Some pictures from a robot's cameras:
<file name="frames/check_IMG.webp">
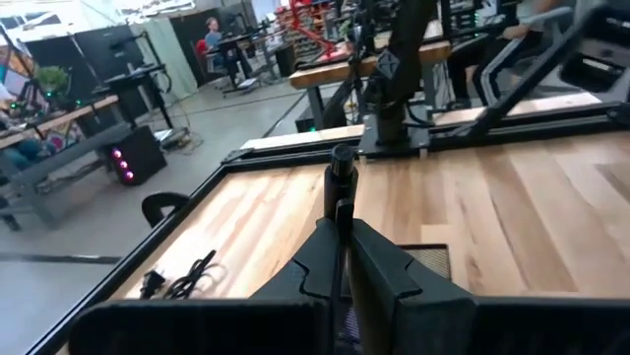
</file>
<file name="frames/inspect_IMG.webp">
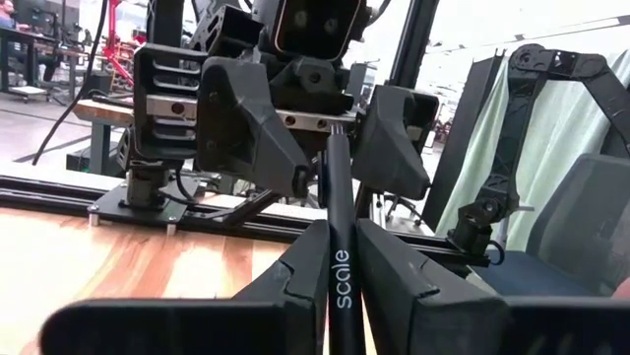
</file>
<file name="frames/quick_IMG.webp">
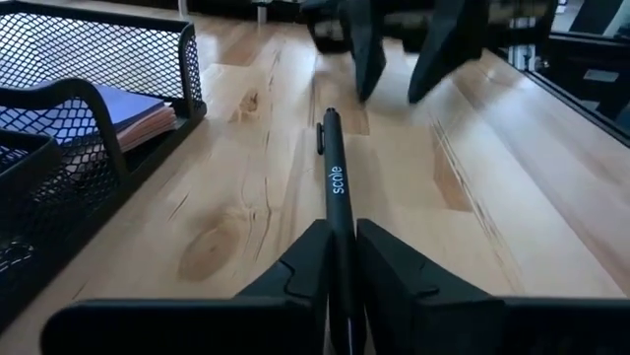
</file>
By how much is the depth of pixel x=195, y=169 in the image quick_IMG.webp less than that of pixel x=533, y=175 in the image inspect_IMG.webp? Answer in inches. 80.5 in
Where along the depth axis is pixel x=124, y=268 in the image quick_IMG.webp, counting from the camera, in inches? 4.1 in
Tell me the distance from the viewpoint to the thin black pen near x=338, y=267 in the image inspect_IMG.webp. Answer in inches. 3.6 in
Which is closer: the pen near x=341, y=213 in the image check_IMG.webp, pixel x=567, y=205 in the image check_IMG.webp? the pen near x=341, y=213 in the image check_IMG.webp
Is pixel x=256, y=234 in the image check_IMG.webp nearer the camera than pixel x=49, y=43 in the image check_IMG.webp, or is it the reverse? pixel x=256, y=234 in the image check_IMG.webp
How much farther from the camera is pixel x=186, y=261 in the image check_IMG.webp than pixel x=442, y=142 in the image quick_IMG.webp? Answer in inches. 10.9 in
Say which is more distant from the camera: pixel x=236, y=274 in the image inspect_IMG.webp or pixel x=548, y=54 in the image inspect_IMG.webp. pixel x=548, y=54 in the image inspect_IMG.webp
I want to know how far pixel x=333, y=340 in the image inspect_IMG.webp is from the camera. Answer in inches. 3.1 in
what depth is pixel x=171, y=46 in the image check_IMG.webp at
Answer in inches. 203.6 in
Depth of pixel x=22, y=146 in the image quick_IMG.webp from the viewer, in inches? 3.9 in
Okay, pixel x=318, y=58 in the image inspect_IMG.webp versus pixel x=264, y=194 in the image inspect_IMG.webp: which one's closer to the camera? pixel x=318, y=58 in the image inspect_IMG.webp
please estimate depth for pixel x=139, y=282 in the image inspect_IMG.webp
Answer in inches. 14.6 in
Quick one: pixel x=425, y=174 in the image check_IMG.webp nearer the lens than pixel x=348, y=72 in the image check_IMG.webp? yes
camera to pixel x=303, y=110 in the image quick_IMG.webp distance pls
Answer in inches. 8.3 in
